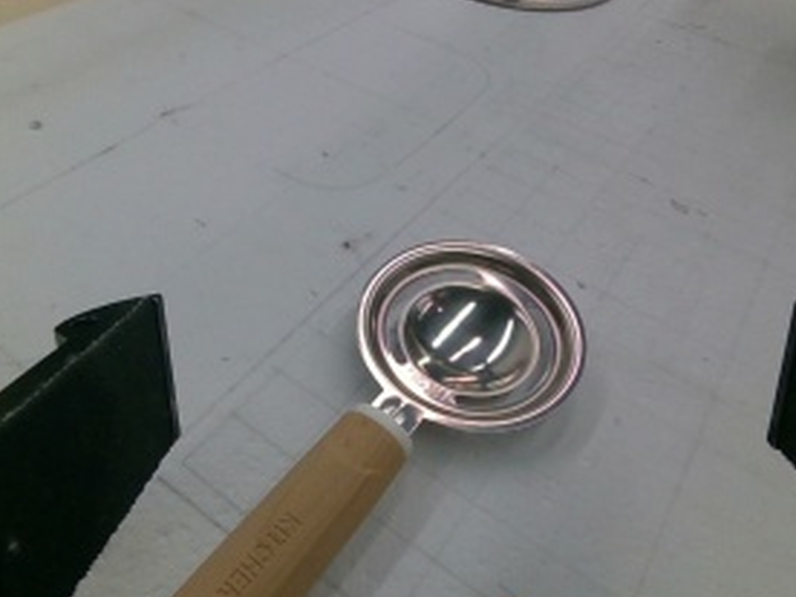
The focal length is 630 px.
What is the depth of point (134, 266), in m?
0.222
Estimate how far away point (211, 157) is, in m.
0.268
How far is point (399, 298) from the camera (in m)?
0.212
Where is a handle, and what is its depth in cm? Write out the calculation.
Pixel: (289, 529)
Edges: (263, 501), (331, 563)
Size in the image = √((331 - 263)² + (563 - 501)²) = 92 px
Real size ≈ 2.2 cm
Depth = focal length × real size / size in the image = 630 × 2.2 / 92 = 15.1 cm
